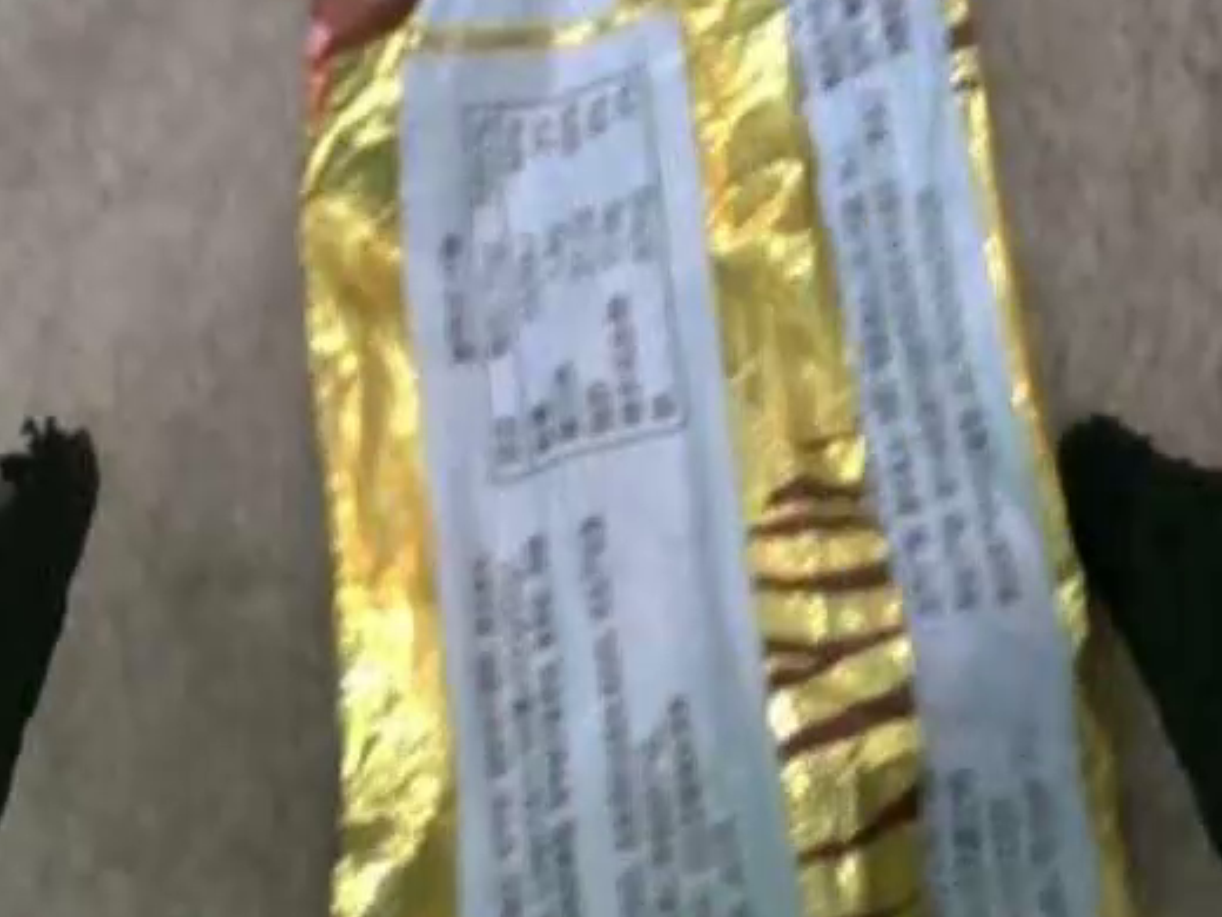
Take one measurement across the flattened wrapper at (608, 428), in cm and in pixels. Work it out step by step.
True span ≈ 7.4 cm
Opposite edges: (323, 442), (1037, 408)
Apparent span = √((1037 − 323)² + (442 − 408)²) = 715 px
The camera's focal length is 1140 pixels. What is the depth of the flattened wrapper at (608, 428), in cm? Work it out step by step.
Distance = focal length × true span / apparent span = 1140 × 7.4 / 715 = 11.8 cm
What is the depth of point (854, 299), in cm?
11.5
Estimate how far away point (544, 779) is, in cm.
11.6
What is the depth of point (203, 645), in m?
0.136
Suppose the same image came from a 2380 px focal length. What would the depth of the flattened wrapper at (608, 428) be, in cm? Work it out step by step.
Distance = focal length × true span / apparent span = 2380 × 7.4 / 715 = 24.6 cm
